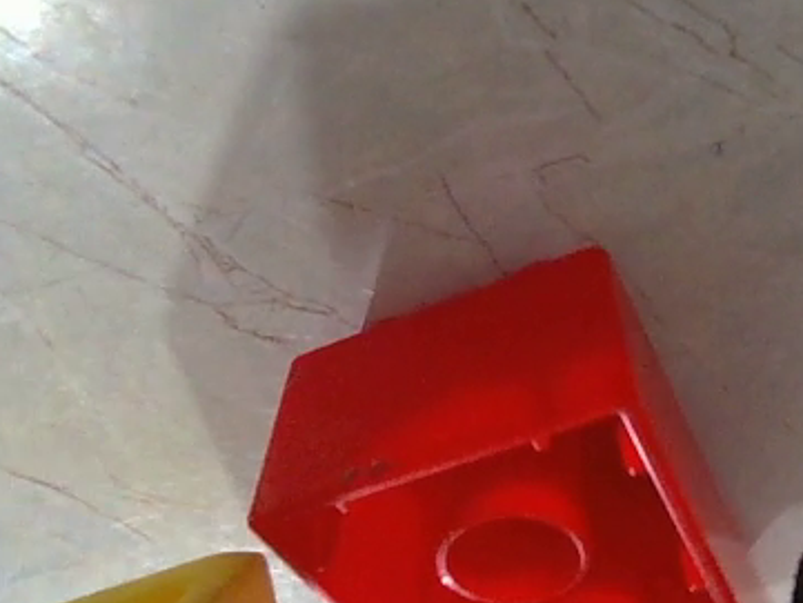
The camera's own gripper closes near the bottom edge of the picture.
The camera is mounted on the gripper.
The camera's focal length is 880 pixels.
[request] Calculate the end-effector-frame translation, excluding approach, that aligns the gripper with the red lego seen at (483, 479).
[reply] left 0.4 cm and up 2.6 cm
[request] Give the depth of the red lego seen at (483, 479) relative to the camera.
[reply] approx. 7.1 cm
